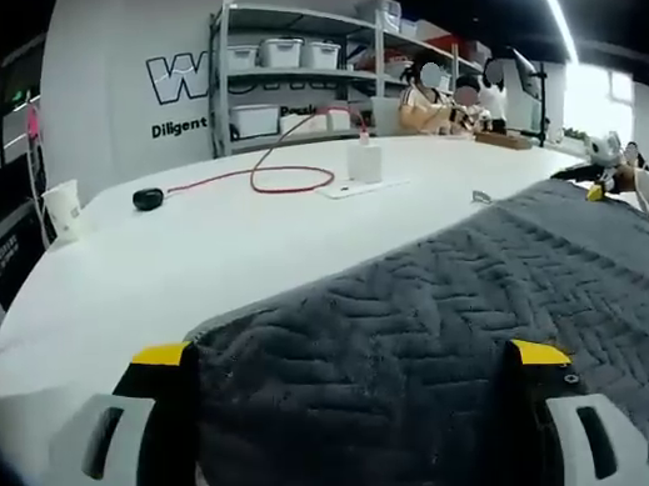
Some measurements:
Find the distance between pixel (221, 99) and the camera. I need it in cm. Roughly is fine.
Answer:
157cm
Need depth of pixel (453, 16) from the camera. I need it in cm. Roughly is fine.
Answer:
260cm
How far from the camera would you say pixel (284, 411) is? I need it in cm. Roughly is fine.
Answer:
9cm
Which one is more distant from the lens: pixel (141, 139) or pixel (558, 330)?
Answer:
pixel (141, 139)
Depth estimate for pixel (467, 307), please. I need it in cm. Roughly is fine.
Answer:
13cm
